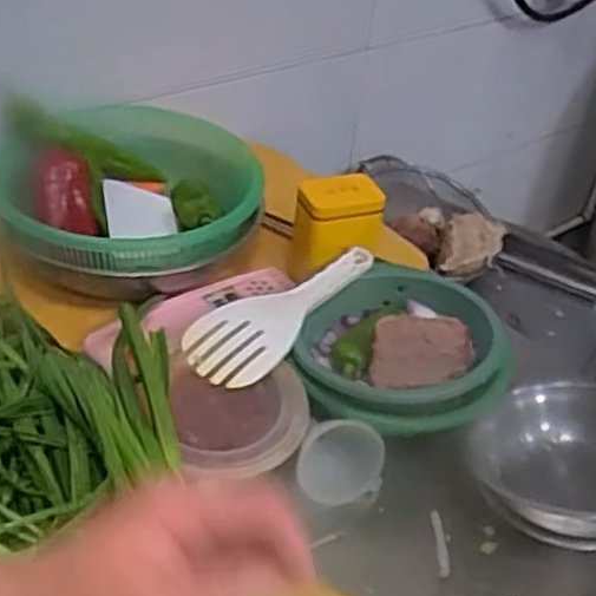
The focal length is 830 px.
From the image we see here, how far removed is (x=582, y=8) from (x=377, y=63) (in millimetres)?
545

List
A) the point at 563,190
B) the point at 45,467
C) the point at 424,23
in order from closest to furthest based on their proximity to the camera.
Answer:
the point at 45,467 → the point at 424,23 → the point at 563,190

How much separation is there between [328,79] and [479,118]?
0.446 m

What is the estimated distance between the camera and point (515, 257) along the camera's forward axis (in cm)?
132.5

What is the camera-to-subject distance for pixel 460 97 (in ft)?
5.271

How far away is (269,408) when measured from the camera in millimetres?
763

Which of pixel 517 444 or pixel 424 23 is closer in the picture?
pixel 517 444

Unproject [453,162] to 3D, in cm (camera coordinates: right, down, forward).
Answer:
(31.9, -27.8, 171.3)

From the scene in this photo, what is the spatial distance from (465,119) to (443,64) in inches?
6.79

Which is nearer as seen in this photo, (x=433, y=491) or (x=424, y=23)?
(x=433, y=491)

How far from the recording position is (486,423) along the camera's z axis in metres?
0.834

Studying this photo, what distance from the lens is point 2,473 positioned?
0.611m

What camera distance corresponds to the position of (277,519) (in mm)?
312

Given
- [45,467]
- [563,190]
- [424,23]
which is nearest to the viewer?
[45,467]

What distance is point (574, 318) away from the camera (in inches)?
51.28

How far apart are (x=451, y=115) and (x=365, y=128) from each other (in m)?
0.211

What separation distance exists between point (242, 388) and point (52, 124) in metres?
0.431

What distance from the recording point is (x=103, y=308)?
2.982ft

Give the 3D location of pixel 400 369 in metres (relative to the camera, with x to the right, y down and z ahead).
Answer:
(0.095, 0.067, 0.773)

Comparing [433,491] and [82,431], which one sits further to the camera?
[433,491]

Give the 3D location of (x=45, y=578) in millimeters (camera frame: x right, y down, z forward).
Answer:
(-94, 105, 306)

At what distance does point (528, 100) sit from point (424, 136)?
0.898ft

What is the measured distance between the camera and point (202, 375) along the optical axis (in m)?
0.777
